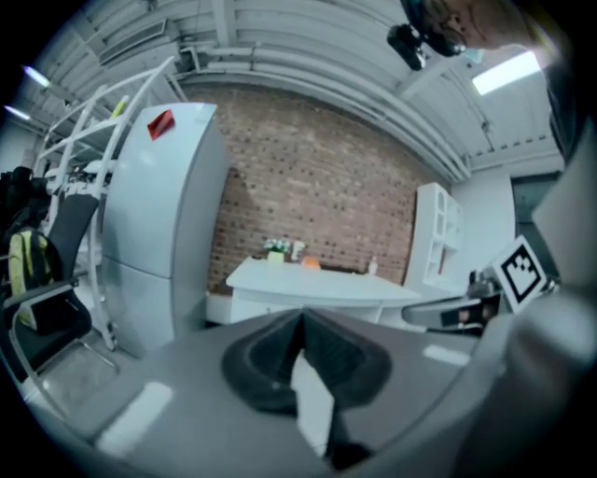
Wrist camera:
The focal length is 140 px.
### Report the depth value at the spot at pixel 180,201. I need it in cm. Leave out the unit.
47.8

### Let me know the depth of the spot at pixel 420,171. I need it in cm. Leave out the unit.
148.2

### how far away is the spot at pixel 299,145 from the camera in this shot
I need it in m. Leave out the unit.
1.133

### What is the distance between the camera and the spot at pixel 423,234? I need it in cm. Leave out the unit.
127.3

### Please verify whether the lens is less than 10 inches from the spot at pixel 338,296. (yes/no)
No

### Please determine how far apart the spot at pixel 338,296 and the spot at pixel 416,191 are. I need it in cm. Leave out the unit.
181.4

